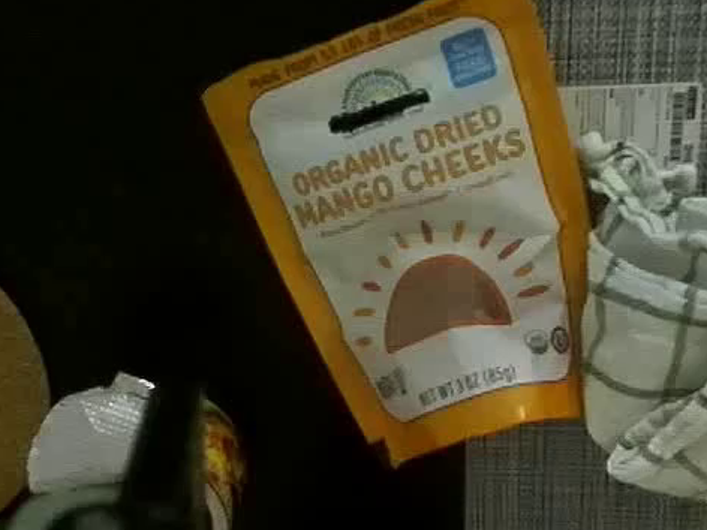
**Does the orange pouch near column 429, row 214 fit in 6 centimeters of space side to side?**
No.

**Depth to the orange pouch near column 429, row 214, please. Give it in cm. Roughly is fine. Tell me briefly.**
Close to 47 centimeters.

